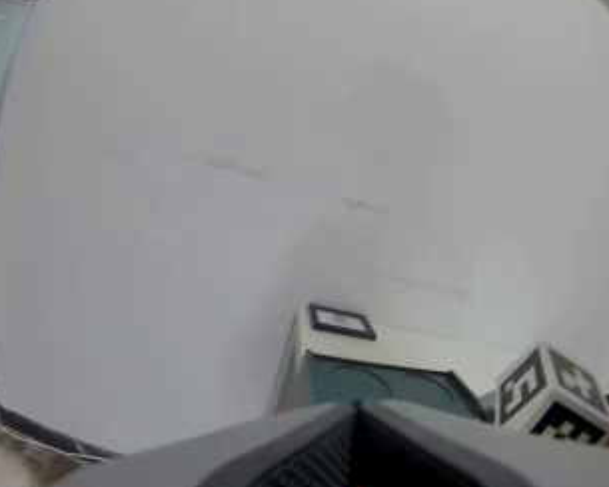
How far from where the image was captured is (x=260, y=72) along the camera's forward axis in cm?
64.5

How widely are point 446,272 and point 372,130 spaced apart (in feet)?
1.38

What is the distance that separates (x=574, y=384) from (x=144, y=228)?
0.79m

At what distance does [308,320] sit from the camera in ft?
2.20

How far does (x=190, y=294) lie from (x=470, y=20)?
1.02 meters

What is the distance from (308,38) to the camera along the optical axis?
24.98 inches

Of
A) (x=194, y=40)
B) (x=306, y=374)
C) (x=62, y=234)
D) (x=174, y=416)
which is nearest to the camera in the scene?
(x=306, y=374)

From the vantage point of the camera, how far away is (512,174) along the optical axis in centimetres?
71.5

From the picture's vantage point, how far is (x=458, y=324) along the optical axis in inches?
30.78

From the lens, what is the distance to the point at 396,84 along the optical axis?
0.66 m

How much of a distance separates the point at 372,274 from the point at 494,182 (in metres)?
0.42

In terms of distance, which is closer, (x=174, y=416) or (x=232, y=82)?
(x=232, y=82)

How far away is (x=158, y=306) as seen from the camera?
721mm

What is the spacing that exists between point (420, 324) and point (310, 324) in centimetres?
33.3

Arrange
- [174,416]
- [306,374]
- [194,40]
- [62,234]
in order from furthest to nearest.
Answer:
[174,416] → [62,234] → [194,40] → [306,374]

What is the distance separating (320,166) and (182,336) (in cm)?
54.6

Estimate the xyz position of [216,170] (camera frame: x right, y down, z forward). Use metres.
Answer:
(-0.202, -0.167, 0.677)

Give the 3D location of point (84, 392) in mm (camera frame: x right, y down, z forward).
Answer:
(-660, 425, 742)

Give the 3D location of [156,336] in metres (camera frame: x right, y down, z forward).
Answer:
(-0.388, 0.236, 0.733)

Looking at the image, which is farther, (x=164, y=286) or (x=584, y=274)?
(x=584, y=274)

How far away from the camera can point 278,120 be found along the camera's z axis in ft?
2.18

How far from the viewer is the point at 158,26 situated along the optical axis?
0.61 meters

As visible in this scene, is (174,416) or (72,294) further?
(174,416)
